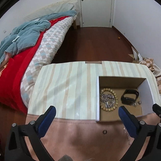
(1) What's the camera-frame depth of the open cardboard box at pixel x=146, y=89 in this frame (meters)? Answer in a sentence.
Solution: Relative to the camera, the open cardboard box at pixel x=146, y=89 sits at a depth of 0.174 m.
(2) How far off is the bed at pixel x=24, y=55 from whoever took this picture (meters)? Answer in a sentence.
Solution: The estimated depth of the bed at pixel x=24, y=55 from the camera is 0.357 m.
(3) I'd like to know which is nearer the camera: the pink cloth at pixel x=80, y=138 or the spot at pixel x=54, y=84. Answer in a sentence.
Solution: Depth-wise, of the pink cloth at pixel x=80, y=138 and the spot at pixel x=54, y=84, the nearer is the pink cloth at pixel x=80, y=138.
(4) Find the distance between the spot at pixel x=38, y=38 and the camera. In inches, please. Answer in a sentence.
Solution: The distance from the camera to the spot at pixel x=38, y=38 is 18.2 in.
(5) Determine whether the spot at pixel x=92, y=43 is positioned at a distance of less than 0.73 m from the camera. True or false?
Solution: False
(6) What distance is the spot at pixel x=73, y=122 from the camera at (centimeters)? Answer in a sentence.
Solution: The spot at pixel x=73, y=122 sits 20.3 cm from the camera.
